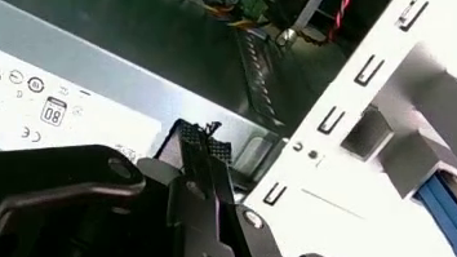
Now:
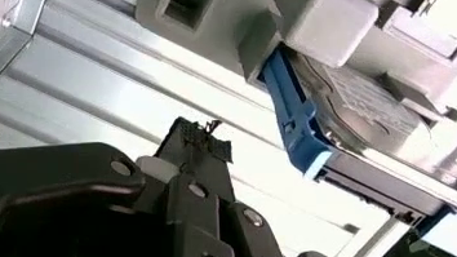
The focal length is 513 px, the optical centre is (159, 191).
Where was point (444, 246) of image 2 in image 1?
out of view
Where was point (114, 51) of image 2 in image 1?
hidden
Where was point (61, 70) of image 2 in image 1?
hidden
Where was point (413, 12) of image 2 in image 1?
out of view
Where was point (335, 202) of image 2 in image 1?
out of view
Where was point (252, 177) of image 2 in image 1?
out of view
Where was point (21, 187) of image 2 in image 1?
on the gripper
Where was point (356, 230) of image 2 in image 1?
out of view
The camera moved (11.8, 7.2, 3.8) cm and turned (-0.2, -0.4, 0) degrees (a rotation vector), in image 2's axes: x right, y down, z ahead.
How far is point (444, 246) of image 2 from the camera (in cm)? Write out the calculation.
Same point in image 1: out of view, so can't triangulate
Depth by eye ≈ 23.7 cm
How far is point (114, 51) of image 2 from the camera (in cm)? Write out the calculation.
Same point in image 1: hidden, so can't triangulate
Depth by eye ≈ 35.6 cm
